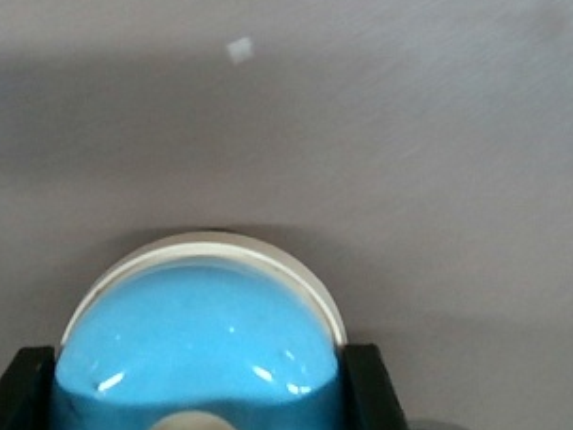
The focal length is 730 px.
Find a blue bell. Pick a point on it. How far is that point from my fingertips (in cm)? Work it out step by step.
Where the fingertips would meet: pixel (197, 376), depth ≈ 16.4 cm
Blue bell: pixel (200, 413), depth ≈ 12.2 cm
Ahead = object depth - fingertip depth = 12.2 - 16.4 = -4.2 cm
Right of the fingertips ≈ 0.3 cm
Down from the fingertips ≈ -0.9 cm
Total distance = √(ahead² + right² + down²) = √((-4.2)² + 0.3² + (-0.9)²) = 4.3 cm
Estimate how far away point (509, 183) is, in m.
0.17
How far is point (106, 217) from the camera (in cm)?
17.4
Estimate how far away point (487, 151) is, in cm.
17.0
